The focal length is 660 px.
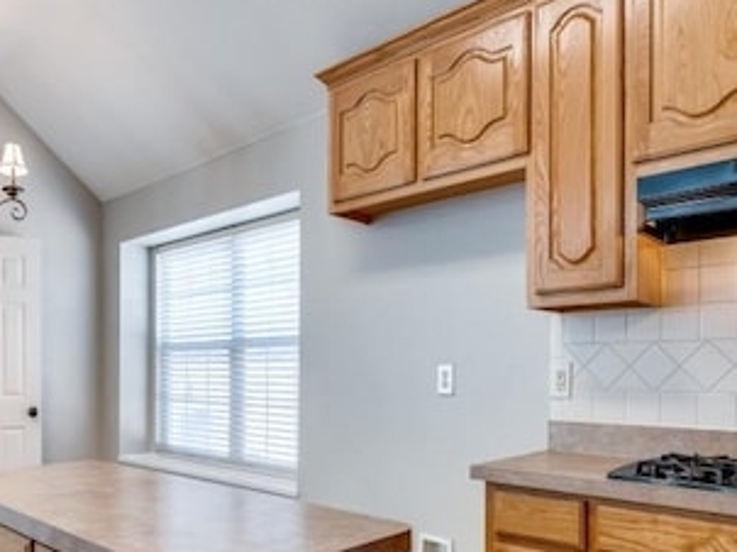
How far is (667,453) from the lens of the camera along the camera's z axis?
2135mm

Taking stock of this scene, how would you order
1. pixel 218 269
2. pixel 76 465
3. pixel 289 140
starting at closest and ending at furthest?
pixel 76 465, pixel 289 140, pixel 218 269

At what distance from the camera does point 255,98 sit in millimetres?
3356

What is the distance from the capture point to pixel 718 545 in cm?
157

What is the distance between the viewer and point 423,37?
254cm

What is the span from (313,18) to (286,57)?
0.80ft

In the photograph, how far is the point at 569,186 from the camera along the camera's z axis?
2168mm

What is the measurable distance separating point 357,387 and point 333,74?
1.31 metres

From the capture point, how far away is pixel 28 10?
3411 millimetres

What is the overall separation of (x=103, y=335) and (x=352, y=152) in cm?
272

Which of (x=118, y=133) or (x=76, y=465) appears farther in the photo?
(x=118, y=133)

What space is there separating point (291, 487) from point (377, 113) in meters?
1.95

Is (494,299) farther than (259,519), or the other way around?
(494,299)

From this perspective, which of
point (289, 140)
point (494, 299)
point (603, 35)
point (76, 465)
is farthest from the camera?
point (289, 140)

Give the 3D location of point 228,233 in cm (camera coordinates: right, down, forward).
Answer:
(-89, -25, 406)

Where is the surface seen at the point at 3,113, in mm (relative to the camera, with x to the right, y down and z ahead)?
(-2394, -1056, 4152)

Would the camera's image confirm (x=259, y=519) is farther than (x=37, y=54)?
No

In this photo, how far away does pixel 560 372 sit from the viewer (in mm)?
2401

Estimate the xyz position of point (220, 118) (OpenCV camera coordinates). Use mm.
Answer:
(-805, -810, 3550)

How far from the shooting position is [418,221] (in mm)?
2852

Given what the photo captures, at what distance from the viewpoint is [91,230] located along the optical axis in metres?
4.57

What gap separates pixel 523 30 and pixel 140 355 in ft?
10.7

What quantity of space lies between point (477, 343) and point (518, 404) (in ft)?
0.93
